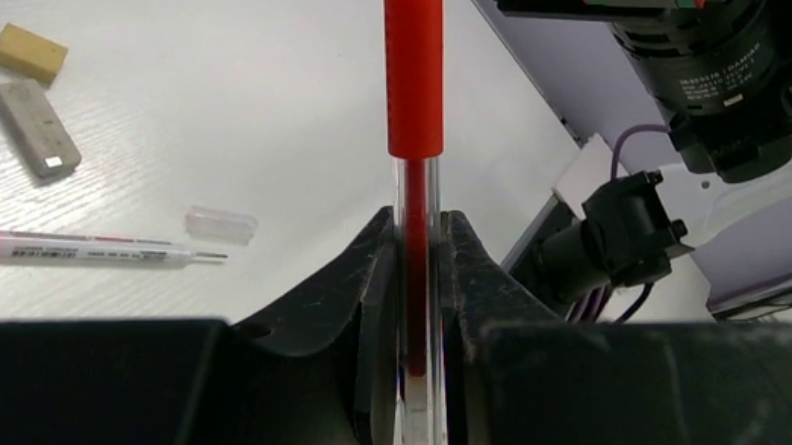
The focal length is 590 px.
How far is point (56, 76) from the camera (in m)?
0.341
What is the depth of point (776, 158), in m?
0.257
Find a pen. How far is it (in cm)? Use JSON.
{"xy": [412, 2], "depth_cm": 9.6}
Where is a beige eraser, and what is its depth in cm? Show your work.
Location: (24, 52)
Opposite edges: (20, 72), (36, 34)
Apparent size = √((36 - 20)² + (72 - 34)²) = 41 px
Actual size ≈ 2.3 cm
Depth = focal length × actual size / apparent size = 590 × 2.3 / 41 = 33.1 cm
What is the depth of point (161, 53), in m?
0.402
